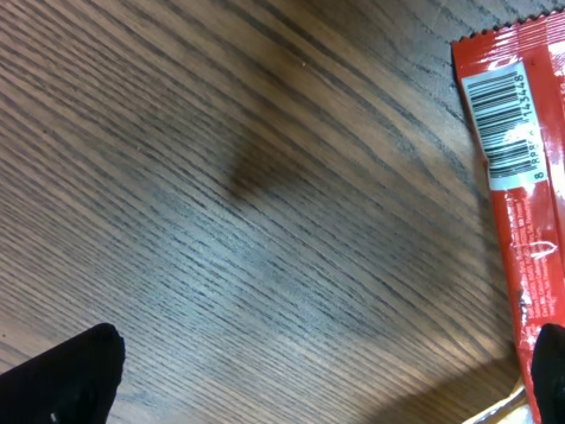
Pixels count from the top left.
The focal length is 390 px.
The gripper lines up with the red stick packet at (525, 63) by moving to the right.
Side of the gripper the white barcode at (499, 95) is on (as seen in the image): right
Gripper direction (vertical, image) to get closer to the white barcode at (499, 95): up.
